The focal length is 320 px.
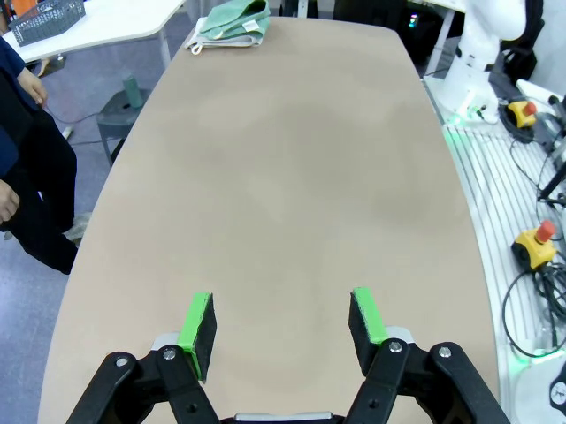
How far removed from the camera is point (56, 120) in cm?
194.7

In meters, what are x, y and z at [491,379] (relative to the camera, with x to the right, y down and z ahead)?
(0.274, 0.212, 0.318)

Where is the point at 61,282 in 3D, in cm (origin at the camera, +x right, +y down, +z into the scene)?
(-105.9, 31.0, 126.6)

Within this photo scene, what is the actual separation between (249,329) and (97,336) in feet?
0.654

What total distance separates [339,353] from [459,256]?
0.228 meters

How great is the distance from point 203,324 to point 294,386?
0.258 metres

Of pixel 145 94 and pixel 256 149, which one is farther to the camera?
pixel 145 94

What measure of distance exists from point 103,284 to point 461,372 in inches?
16.82

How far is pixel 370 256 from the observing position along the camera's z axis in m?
0.417

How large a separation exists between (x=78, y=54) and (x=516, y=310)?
3751 mm

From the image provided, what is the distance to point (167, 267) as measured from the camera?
40.2 cm

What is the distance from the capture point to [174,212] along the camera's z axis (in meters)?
0.448

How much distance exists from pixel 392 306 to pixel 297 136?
0.317 m

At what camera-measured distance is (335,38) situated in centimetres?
75.7

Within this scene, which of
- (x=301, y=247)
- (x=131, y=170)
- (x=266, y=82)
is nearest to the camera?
(x=301, y=247)

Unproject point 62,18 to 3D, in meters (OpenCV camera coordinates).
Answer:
(-0.838, -0.759, 0.841)

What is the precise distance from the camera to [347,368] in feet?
1.107

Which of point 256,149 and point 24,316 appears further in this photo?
point 24,316

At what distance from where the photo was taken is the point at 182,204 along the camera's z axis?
0.456m

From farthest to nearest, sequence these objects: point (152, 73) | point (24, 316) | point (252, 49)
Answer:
1. point (152, 73)
2. point (24, 316)
3. point (252, 49)

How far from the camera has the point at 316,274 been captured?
402 millimetres

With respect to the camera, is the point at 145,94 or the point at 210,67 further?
the point at 145,94

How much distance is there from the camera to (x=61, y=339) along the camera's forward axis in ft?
1.101
